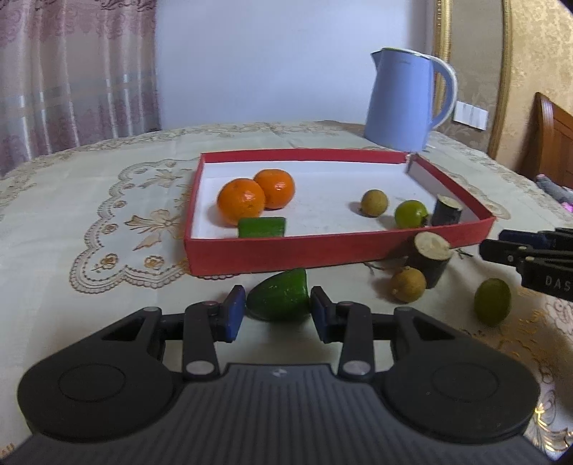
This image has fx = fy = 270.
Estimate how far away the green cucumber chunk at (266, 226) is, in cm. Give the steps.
Real size ≈ 3.4 cm
Edge pixels: (237, 228), (285, 226)
Apparent size = √((285 − 237)² + (228 − 226)²) = 48 px
Depth = focal length × real size / apparent size = 270 × 3.4 / 48 = 19.1 cm
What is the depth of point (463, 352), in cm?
5.7
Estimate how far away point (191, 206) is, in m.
0.213
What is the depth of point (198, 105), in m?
1.130
